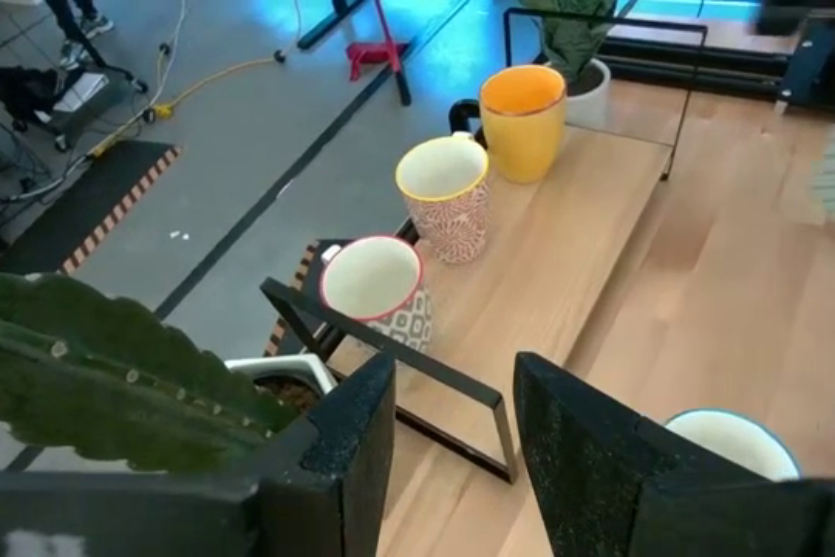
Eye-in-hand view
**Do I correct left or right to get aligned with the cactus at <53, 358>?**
left

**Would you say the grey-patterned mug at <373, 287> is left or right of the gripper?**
left

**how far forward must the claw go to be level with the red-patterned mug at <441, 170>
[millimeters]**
397 mm

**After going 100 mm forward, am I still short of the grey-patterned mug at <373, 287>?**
yes

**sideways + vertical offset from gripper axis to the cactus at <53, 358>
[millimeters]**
left 146 mm, down 36 mm

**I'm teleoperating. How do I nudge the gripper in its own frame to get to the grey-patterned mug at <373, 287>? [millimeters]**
left 39 mm, down 91 mm, forward 299 mm

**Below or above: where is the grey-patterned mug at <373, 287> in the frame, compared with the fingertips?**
above

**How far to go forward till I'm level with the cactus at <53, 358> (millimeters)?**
72 mm

